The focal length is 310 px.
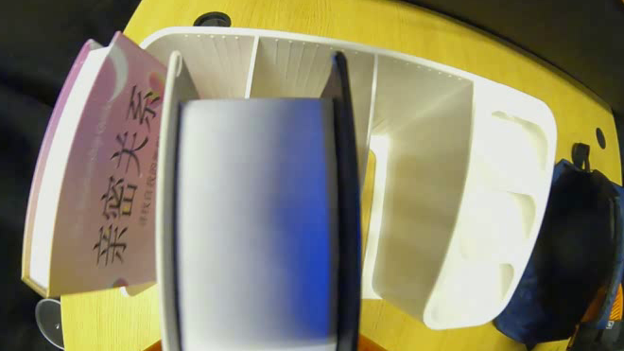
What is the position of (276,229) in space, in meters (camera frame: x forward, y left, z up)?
(0.076, 0.009, -0.016)

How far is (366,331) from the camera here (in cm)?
34.9

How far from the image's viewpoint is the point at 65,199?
11.0 centimetres

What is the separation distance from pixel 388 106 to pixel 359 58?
0.106 meters

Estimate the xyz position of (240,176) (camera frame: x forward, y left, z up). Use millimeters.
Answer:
(77, 19, 0)

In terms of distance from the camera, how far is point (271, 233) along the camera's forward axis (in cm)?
7.5

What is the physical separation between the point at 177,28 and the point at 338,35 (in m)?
0.285

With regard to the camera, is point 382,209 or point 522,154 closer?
point 522,154

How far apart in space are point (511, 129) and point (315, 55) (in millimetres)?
185

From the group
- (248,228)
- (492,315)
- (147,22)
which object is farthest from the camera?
(147,22)

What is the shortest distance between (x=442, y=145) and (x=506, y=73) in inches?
13.14

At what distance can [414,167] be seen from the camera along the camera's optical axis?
1.056ft

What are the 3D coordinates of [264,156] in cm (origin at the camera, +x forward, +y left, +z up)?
(8.0, 1.3, 0.6)

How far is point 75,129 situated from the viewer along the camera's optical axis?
0.110 metres

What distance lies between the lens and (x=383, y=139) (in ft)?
1.313

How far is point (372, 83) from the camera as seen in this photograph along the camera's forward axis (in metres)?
0.220

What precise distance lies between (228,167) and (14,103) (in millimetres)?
666

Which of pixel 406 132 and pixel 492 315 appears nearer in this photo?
pixel 492 315

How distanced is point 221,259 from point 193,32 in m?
0.174

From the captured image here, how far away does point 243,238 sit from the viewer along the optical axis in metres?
0.074

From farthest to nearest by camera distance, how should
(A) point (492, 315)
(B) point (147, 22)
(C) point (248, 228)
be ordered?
(B) point (147, 22)
(A) point (492, 315)
(C) point (248, 228)

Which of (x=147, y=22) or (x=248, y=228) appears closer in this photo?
(x=248, y=228)

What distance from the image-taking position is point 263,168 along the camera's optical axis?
7.9 cm
